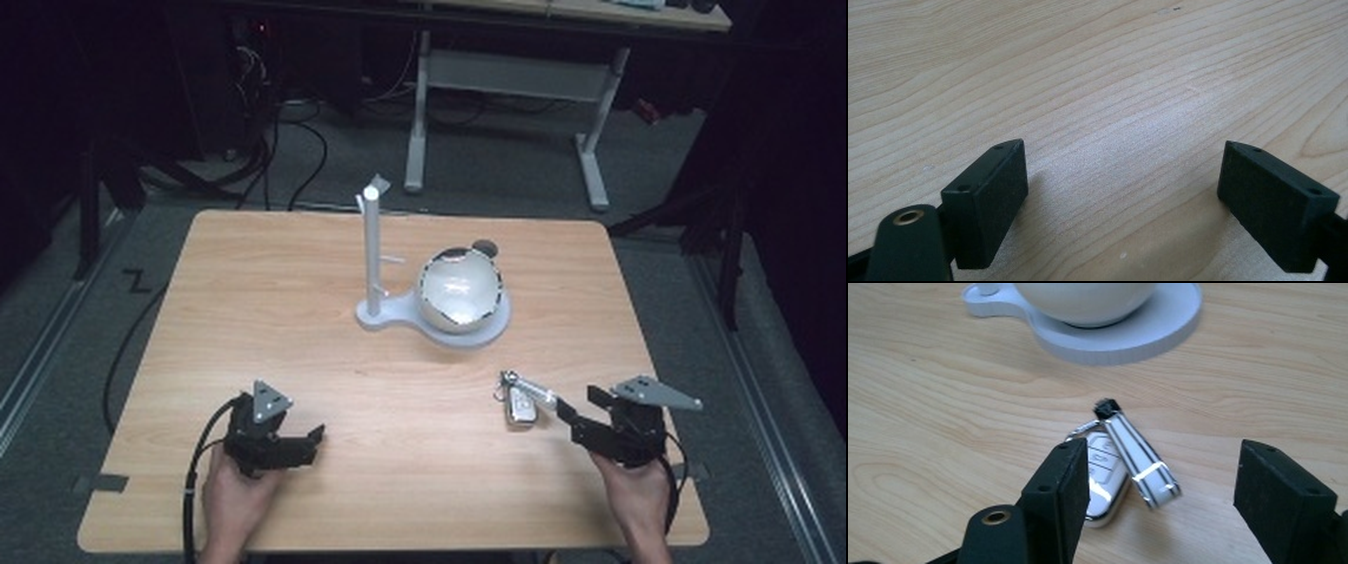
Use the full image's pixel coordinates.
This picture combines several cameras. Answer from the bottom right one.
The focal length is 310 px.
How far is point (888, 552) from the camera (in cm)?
18.0
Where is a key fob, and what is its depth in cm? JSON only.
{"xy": [1107, 476], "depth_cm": 17.7}
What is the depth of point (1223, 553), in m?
0.165
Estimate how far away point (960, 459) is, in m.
0.216
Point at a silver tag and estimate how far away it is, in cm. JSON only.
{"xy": [1142, 463], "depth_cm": 15.1}
